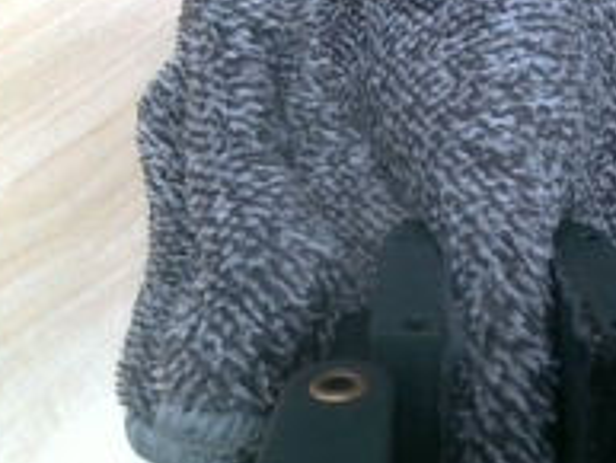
Find the distance between the surface at [349, 148] and the camera. I need it in centimetres. -> Estimated at 9.9 cm.
Find the distance between the surface at [1, 170] and the camera. I need it in centimetres. -> Estimated at 16.6 cm.
Find the distance between the surface at [592, 180] and the camera. I need it in centimetres. -> Estimated at 9.2 cm.
Find the distance between the surface at [173, 324] and the camera. I need it in centimetres. -> Estimated at 9.8 cm.
Find the distance between the surface at [368, 407] and the camera. I need it in centimetres. -> Estimated at 6.4 cm.
Find the distance between the surface at [608, 186] and the camera. I need it in centimetres. -> Estimated at 9.2 cm.
What's the z-distance of the surface at [170, 148] from the camera (centimetres)? -> Somewhere near 10.5 cm.
What is the distance between the surface at [592, 180] and the surface at [170, 148], measured point to point (centimetres)? -> Best guess: 6.0 cm.
